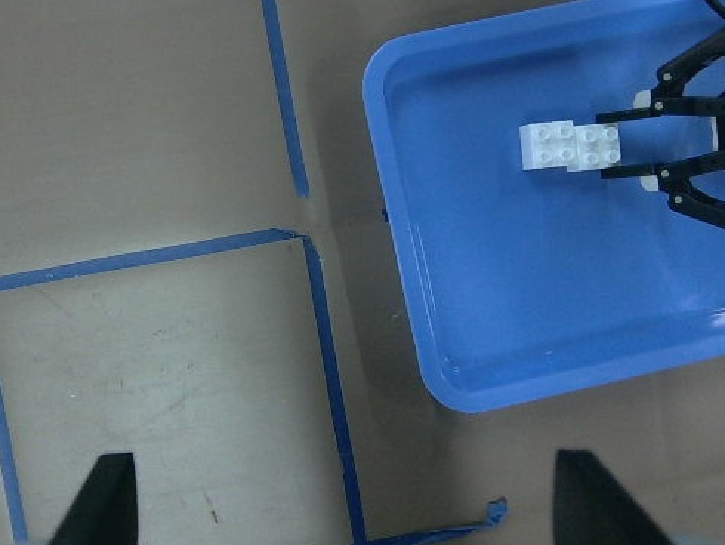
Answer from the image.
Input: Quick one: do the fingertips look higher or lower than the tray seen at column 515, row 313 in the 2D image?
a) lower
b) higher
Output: a
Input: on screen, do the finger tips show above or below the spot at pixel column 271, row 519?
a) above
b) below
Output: a
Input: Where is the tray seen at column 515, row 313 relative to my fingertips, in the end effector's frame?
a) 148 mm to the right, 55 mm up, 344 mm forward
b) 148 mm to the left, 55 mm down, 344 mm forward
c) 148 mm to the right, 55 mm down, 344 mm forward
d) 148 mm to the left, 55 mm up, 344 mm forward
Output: c
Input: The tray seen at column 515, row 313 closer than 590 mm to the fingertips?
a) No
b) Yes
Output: b
